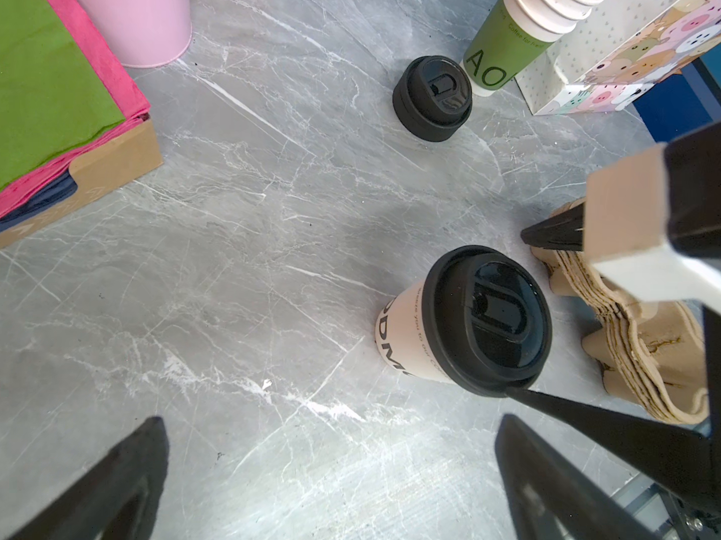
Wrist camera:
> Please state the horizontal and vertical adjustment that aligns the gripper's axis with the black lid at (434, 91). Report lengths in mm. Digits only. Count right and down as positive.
+117, -61
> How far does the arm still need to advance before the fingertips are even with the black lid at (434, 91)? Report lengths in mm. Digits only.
342
